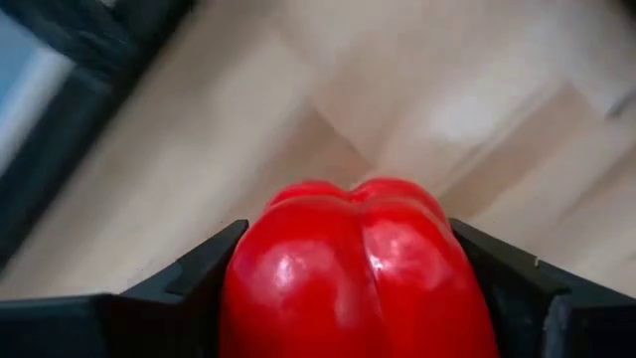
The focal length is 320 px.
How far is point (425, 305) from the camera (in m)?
0.06
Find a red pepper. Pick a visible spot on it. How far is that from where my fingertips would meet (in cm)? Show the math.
Where the fingertips would meet: at (355, 235), depth ≈ 10.9 cm
Red pepper: at (350, 284), depth ≈ 6.1 cm
Ahead = object depth - fingertip depth = 6.1 - 10.9 = -4.8 cm
Right of the fingertips ≈ -0.6 cm
Down from the fingertips ≈ 0.1 cm
Straight-line distance = √(ahead² + right² + down²) = √((-4.8)² + (-0.6)² + 0.1²) = 4.8 cm
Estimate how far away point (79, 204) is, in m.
0.16
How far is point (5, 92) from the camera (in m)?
0.14
